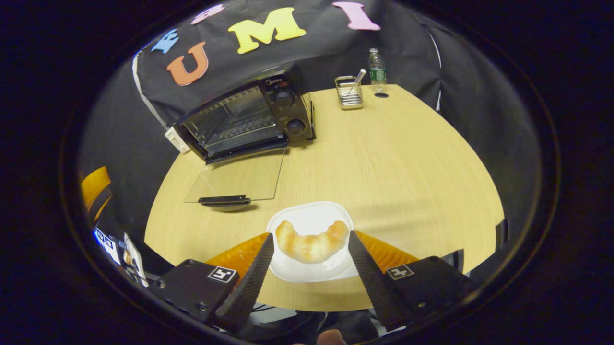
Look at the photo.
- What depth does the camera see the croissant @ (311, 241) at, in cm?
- It's 19.8 centimetres away.
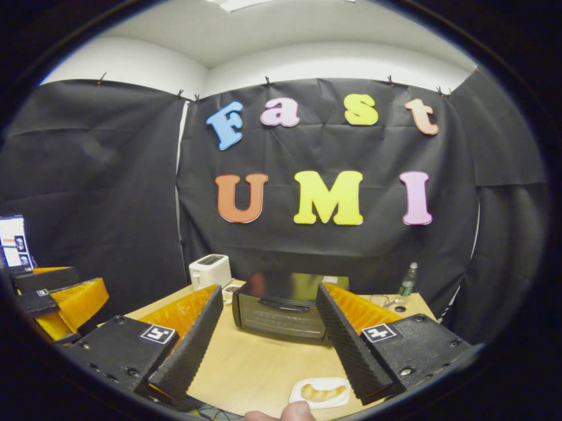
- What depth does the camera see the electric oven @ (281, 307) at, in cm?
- It's 42.3 centimetres away.
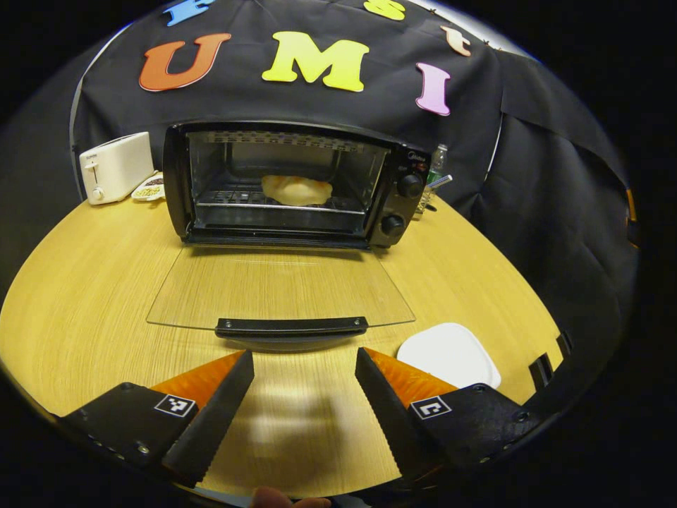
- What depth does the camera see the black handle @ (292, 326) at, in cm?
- It's 16.5 centimetres away.
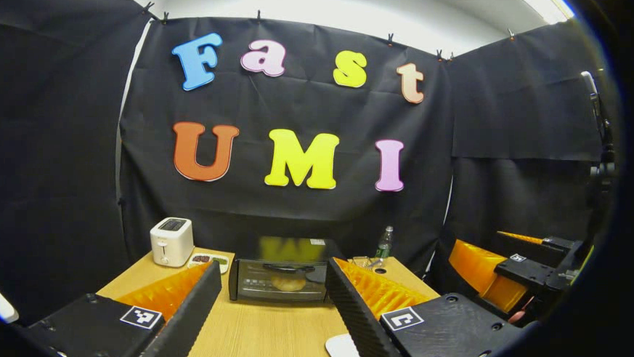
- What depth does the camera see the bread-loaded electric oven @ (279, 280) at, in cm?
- It's 59.0 centimetres away.
